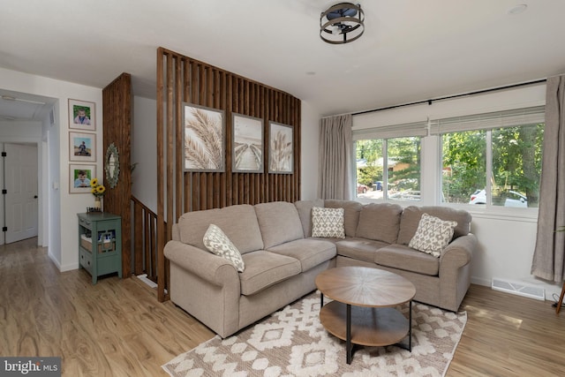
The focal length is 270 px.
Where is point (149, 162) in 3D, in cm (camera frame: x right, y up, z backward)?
(-213, 41, -433)

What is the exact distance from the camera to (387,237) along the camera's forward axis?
3479mm

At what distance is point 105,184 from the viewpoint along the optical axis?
3871mm

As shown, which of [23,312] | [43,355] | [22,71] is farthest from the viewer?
[22,71]

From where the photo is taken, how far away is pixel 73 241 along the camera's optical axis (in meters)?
3.71

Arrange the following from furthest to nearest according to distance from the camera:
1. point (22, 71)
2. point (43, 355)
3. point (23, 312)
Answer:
point (22, 71) → point (23, 312) → point (43, 355)

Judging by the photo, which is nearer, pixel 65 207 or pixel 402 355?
pixel 402 355

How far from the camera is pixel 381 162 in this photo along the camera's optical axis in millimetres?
4352

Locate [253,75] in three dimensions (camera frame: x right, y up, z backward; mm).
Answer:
(-350, 1378, -3297)

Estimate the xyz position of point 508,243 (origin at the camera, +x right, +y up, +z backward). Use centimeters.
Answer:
(270, -65, -322)

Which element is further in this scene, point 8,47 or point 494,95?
point 494,95

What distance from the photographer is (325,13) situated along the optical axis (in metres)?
1.88

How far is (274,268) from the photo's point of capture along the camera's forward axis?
93.9 inches

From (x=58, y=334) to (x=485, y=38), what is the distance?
425cm

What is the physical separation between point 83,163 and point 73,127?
49 centimetres

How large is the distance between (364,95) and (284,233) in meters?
2.24

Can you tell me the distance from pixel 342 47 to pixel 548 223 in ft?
9.28

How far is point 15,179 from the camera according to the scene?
17.0 feet

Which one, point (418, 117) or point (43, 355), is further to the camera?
point (418, 117)

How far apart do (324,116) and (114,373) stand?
14.4 feet

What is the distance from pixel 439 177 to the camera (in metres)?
3.76

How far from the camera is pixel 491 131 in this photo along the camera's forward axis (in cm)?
339

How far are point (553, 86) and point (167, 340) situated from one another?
442cm
